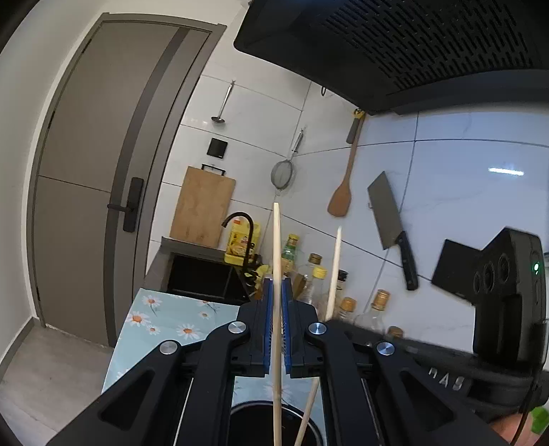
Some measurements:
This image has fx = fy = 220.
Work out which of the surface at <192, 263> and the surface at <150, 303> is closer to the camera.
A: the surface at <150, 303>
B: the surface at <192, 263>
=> A
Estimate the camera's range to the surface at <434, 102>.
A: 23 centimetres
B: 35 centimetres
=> B
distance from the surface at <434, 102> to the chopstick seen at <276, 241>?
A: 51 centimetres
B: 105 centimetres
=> A
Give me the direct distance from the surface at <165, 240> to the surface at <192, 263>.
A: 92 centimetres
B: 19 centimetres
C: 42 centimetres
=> B
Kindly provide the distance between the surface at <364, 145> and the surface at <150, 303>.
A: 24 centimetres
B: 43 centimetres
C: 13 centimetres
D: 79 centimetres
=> D
